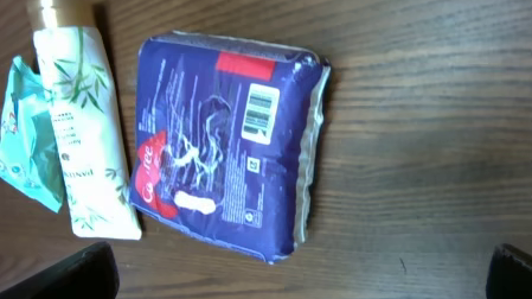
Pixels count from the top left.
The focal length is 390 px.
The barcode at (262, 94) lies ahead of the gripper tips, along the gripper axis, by 14.0 centimeters.
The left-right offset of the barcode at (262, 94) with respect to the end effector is 2.3 centimeters left.
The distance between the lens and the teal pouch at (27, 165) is 34.6 centimeters.
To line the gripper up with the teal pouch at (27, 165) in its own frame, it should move 24.9 centimeters left and 10.8 centimeters down.
